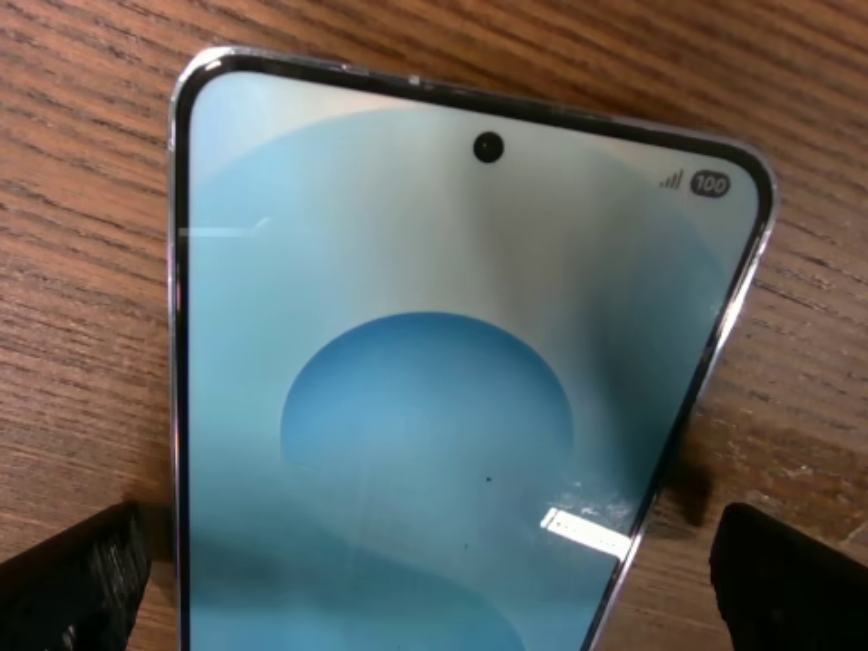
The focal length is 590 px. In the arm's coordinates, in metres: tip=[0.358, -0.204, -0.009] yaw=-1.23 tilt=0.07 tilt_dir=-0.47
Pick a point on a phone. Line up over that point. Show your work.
Phone: pixel (465, 254)
Going straight down, the gripper lands at: (430, 529)
Offset right in the picture ≈ 0.004 m
Offset up in the picture ≈ 0.047 m
Picture right, in the arm's axes = (cos(yaw), sin(yaw)) = (cos(-1.23), sin(-1.23)) = (0.334, -0.942)
Picture up, in the arm's axes = (-sin(yaw), cos(yaw)) = (0.942, 0.334)
Move = offset right · picture right + offset up · picture up = 0.004 · (0.334, -0.942) + 0.047 · (0.942, 0.334) = (0.046, 0.012) m
Target = tip + move = (0.358, -0.204) + (0.046, 0.012) = (0.404, -0.192) m
Distance to move = √(0.046² + 0.012²) = 0.048 m
Lined up to begin with (within 0.02 m)? 0.048 ≥ 0.02, so no
